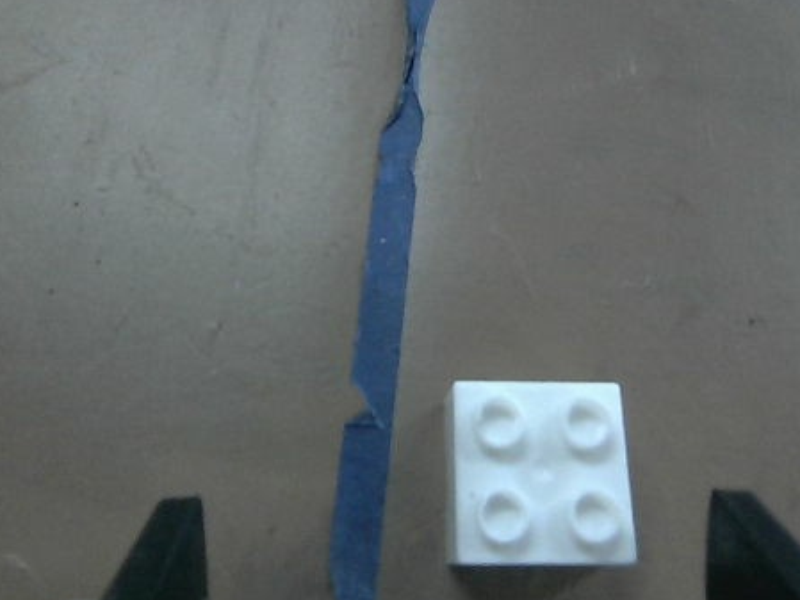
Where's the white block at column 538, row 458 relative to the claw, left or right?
right
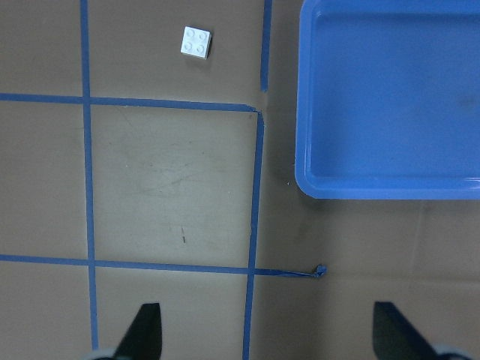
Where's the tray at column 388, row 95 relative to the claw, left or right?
right
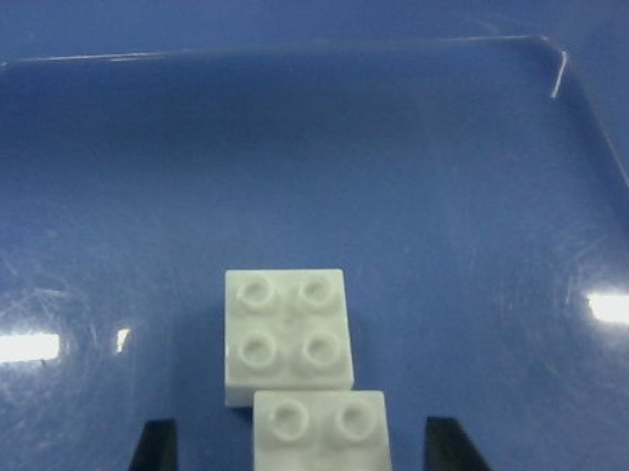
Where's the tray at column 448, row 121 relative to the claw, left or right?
right
